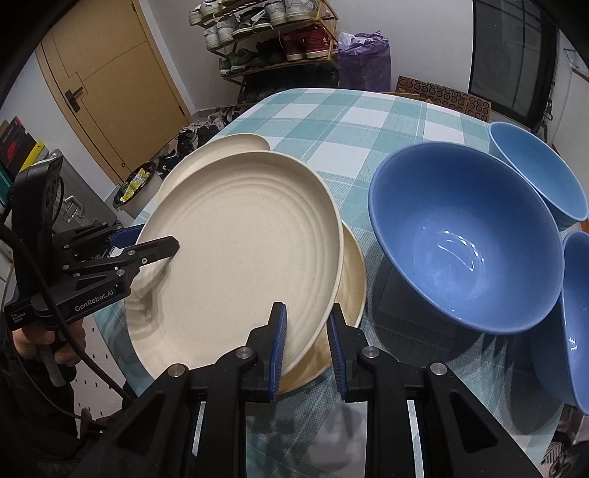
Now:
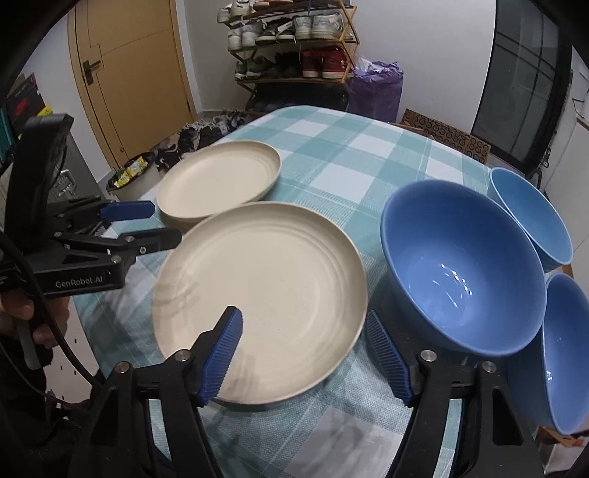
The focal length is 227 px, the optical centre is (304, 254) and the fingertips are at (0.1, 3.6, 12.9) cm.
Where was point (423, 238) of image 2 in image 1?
[422, 204]
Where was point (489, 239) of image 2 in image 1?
[496, 199]
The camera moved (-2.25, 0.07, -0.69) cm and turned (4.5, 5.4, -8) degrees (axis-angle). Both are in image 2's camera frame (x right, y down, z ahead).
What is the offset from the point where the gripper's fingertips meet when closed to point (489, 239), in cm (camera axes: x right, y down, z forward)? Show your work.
Match in image 1: (496, 199)
Lens distortion: too large to triangulate
Depth by eye ≈ 17.9 cm
Right of the camera ≈ 19.5 cm
Down from the camera ≈ -1.5 cm
Offset = (right, down, depth) - fingertips = (19.5, -1.5, 17.9) - (0.1, 3.6, 12.9) = (19.4, -5.1, 5.0) cm
Is that point where the fingertips would close? no
